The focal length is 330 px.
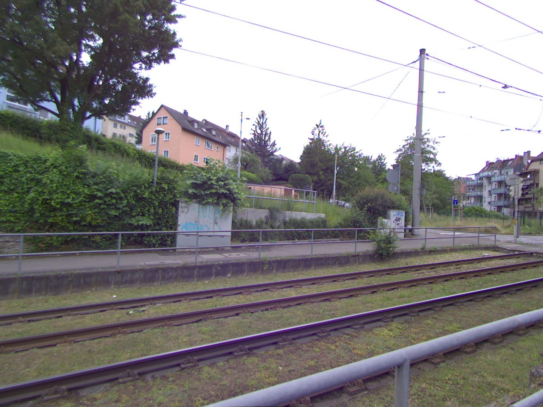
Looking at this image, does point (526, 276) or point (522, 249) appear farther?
point (522, 249)

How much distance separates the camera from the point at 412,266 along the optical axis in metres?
11.5

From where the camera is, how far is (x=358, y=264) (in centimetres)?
1179

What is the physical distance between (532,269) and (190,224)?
11.6 metres

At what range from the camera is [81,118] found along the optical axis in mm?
15376

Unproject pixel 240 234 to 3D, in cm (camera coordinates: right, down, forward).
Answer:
(-124, 121, 1345)

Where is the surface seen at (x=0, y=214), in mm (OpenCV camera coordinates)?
(-7658, 286, 9418)

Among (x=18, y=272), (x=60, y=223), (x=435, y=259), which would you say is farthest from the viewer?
(x=435, y=259)

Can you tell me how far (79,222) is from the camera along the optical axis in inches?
394

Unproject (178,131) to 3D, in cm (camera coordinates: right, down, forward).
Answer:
(-1452, -1078, 5185)

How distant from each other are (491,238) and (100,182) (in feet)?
58.7

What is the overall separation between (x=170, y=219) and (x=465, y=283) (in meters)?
9.29

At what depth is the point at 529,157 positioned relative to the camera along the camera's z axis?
248 feet

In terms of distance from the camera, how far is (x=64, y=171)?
1014 centimetres

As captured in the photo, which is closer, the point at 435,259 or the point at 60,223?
the point at 60,223

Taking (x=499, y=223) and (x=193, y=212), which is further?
(x=499, y=223)

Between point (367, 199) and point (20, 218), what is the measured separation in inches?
559

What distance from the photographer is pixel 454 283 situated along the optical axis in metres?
9.11

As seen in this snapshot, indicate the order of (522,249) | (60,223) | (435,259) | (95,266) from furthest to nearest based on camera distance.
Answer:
1. (522,249)
2. (435,259)
3. (60,223)
4. (95,266)

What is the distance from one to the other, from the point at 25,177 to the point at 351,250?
424 inches

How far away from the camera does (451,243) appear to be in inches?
609

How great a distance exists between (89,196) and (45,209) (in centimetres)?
119

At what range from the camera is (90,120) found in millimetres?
39111
